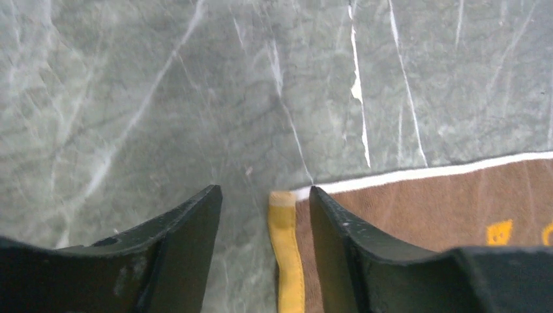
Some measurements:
**Question:** Tell me how much more distant pixel 492,34 is than pixel 122,249.
Options: 6.2 cm | 10.4 cm | 17.4 cm
**Answer:** 17.4 cm

**Question:** Tell me how much more distant pixel 259,16 is than pixel 77,171.
Options: 15.1 cm | 7.0 cm | 32.6 cm | 3.2 cm
**Answer:** 3.2 cm

**Question:** Tell me how much more distant pixel 534,192 is than pixel 214,222.
Options: 20.5 cm | 13.6 cm
**Answer:** 13.6 cm

**Question:** From where this photo was taken, how far away is pixel 464,87?
Options: 44.2 cm | 23.0 cm
**Answer:** 23.0 cm

**Question:** Estimate the distance that separates pixel 259,16 and pixel 464,87.
Options: 18.0 cm | 8.5 cm | 81.0 cm | 38.2 cm
**Answer:** 18.0 cm

**Question:** Distance, pixel 77,171 to pixel 122,249?
Options: 12.0 cm | 17.2 cm | 8.4 cm
**Answer:** 8.4 cm

